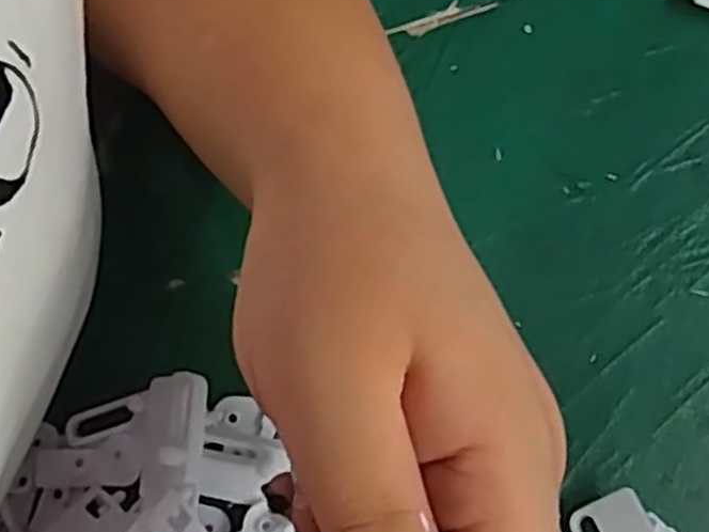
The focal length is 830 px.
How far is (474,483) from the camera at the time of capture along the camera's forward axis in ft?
0.520

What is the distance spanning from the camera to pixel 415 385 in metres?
0.161

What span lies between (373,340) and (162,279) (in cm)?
17.0

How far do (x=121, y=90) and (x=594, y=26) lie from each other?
0.192 metres

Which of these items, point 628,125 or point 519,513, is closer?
point 519,513

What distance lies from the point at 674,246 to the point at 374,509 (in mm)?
204

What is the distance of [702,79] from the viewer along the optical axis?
32.4 centimetres

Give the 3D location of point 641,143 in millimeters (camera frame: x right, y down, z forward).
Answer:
(112, -48, 320)

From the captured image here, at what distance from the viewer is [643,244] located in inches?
12.27

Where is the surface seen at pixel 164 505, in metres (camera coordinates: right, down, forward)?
(-0.057, 0.072, 0.255)

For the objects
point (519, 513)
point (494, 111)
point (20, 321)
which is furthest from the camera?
point (494, 111)

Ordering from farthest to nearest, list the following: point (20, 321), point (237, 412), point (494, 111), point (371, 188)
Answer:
point (494, 111) → point (237, 412) → point (20, 321) → point (371, 188)

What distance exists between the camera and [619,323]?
12.02 inches

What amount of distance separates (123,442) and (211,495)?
0.118 feet

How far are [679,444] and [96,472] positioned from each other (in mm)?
204

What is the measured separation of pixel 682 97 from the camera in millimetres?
323

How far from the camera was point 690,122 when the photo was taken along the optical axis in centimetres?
32.1

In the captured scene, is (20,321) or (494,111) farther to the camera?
(494,111)

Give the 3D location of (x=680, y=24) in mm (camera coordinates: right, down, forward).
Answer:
(133, -99, 330)

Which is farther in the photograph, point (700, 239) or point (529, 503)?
point (700, 239)

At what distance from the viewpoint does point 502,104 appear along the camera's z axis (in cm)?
32.4

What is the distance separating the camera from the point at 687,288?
1.011ft

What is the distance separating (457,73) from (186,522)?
19.4 cm
